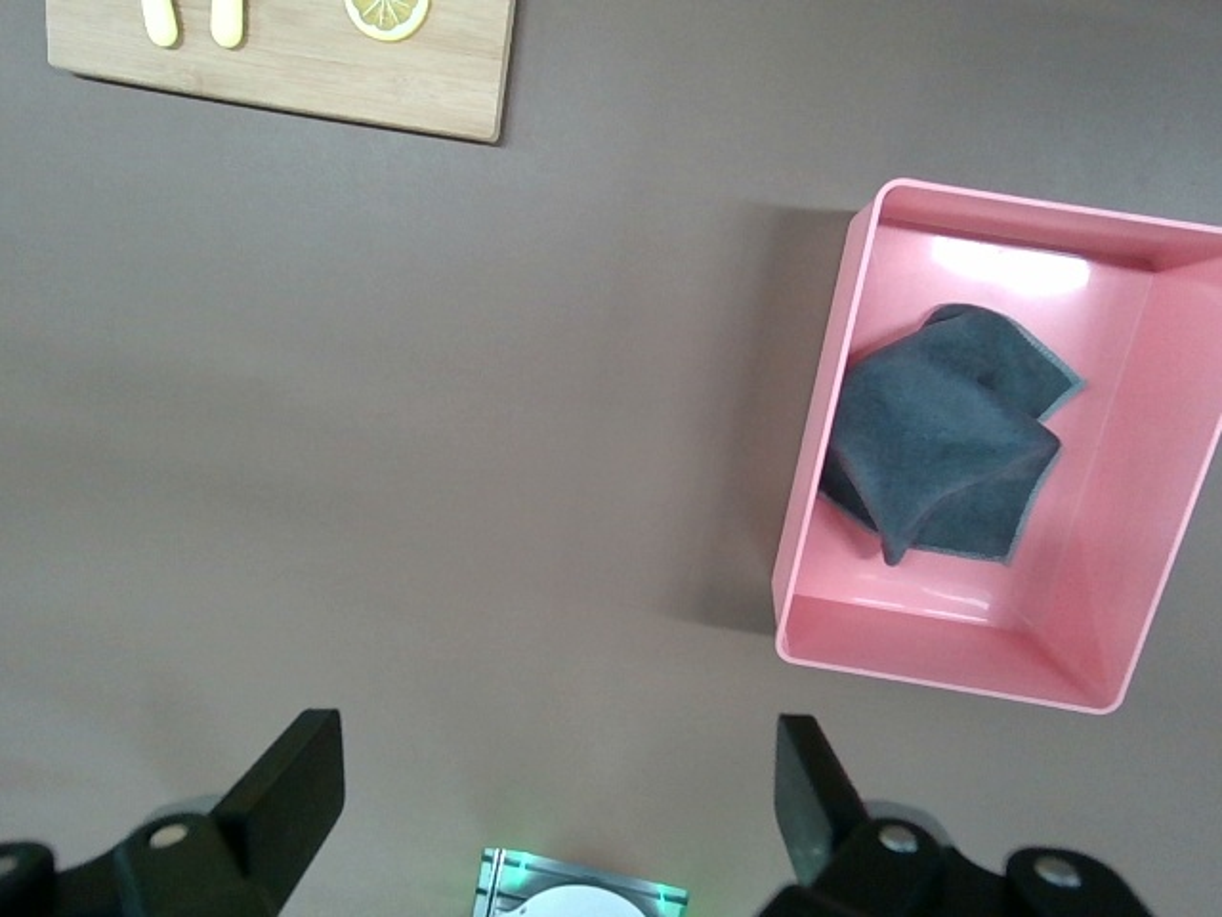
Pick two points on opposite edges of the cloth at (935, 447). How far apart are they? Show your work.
True span ≈ 19.4 cm
Edges: (886, 559), (996, 313)
Span in pixels = √((996 − 886)² + (559 − 313)²) = 269 px
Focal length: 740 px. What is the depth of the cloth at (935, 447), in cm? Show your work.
Distance from the camera = focal length × true span ÷ span in pixels = 740 × 19.4 ÷ 269 = 53.4 cm
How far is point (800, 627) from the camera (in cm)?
55.0
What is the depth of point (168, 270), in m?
0.58
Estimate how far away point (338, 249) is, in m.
0.56
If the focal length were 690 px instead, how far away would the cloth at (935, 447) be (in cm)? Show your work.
Distance from the camera = focal length × true span ÷ span in pixels = 690 × 19.4 ÷ 269 = 49.8 cm
